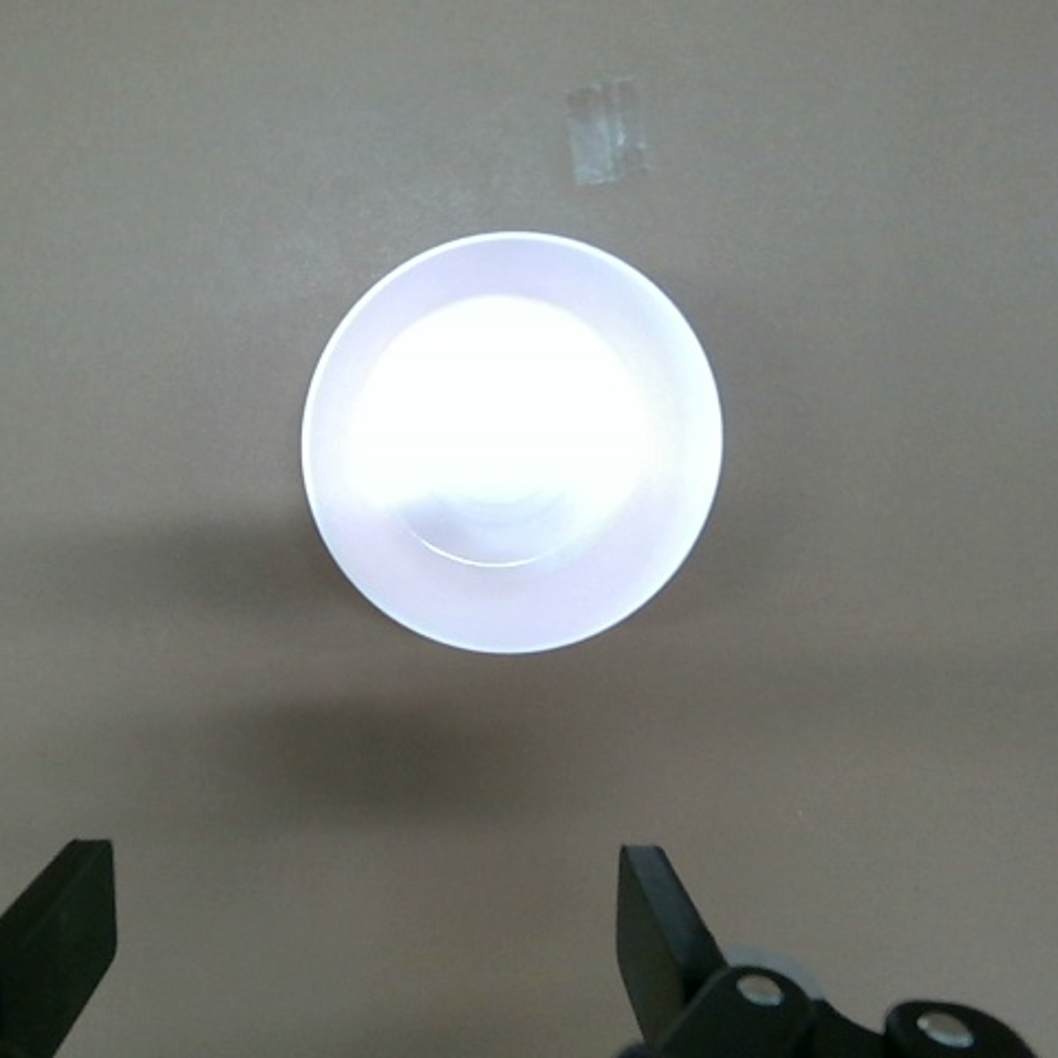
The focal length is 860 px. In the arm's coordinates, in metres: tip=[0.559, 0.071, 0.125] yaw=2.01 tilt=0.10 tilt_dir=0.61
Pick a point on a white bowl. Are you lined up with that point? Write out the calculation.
White bowl: at (512, 413)
Where the gripper would land: (386, 644)
Error right in the picture ≈ 0.044 m
Error up in the picture ≈ 0.079 m
Picture right, in the arm's axes = (cos(yaw), sin(yaw)) = (cos(2.01), sin(2.01)) = (-0.425, 0.905)
Picture up, in the arm's axes = (-sin(yaw), cos(yaw)) = (-0.905, -0.425)
Move = error right × picture right + error up × picture up = 0.044 × (-0.425, 0.905) + 0.079 × (-0.905, -0.425) = (-0.090, 0.006) m
Goal = tip + move = (0.559, 0.071) + (-0.090, 0.006) = (0.469, 0.077) m
Length of the move = √((-0.090)² + 0.006²) = 0.090 m
Lined up (within 0.02 m)? 0.090 ≥ 0.02, so no
